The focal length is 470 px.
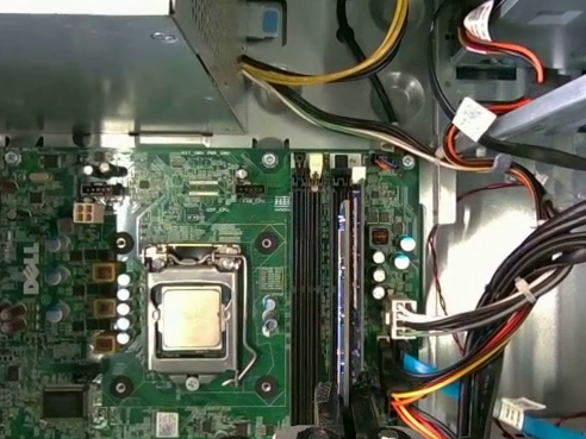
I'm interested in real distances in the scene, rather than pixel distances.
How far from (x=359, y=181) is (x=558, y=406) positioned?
0.18m

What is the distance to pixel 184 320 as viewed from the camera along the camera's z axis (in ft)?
0.79

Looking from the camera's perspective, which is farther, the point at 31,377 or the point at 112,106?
the point at 31,377

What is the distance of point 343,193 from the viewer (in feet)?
0.79

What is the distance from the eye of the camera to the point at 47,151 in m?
0.25

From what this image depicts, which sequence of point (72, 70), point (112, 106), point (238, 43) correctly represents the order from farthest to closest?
point (238, 43), point (112, 106), point (72, 70)

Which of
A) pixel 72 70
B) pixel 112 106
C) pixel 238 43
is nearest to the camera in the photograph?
pixel 72 70

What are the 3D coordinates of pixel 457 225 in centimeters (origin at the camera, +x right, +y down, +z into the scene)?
(9.3, 0.3, 26.2)

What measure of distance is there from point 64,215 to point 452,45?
0.732 feet

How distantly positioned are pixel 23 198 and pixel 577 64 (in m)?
0.30

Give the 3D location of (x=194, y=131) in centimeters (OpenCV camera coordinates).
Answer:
(-5.1, -4.6, 25.1)

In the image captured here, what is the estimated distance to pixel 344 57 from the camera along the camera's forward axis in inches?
10.17

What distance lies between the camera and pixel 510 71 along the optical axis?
252 mm

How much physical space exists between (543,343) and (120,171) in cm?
25.4

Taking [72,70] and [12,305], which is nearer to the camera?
[72,70]

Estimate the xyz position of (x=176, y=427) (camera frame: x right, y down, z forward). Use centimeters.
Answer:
(-6.0, 10.8, 24.7)

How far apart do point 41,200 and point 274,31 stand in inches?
5.99

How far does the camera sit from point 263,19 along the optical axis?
0.847 feet

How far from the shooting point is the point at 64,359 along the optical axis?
0.815ft

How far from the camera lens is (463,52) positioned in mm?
231

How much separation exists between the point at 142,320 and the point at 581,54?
26.1cm

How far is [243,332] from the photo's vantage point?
0.24 metres

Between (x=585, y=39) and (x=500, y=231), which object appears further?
(x=500, y=231)
